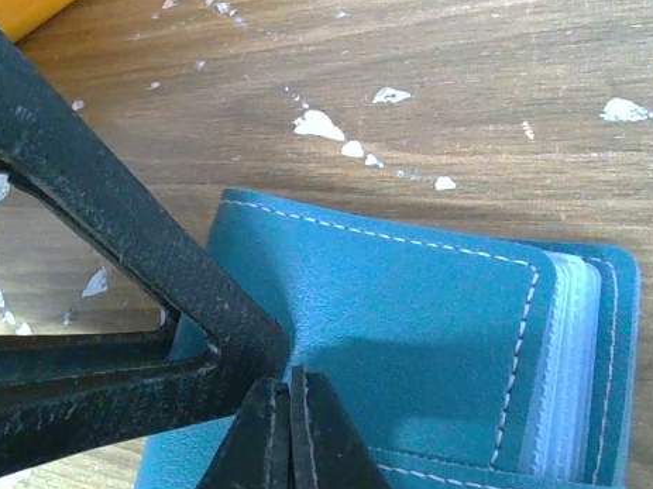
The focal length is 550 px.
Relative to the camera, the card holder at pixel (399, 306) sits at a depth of 9.9 centimetres.
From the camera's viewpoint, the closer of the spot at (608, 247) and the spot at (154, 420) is the spot at (154, 420).
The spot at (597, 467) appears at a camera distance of 9.0 centimetres.
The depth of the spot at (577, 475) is 9.0 centimetres.
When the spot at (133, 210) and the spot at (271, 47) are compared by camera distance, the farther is the spot at (271, 47).
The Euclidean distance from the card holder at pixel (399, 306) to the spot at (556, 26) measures 7.7 centimetres.
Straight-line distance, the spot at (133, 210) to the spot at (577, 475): 7.9 centimetres.
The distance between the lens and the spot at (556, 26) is 12.6 centimetres.
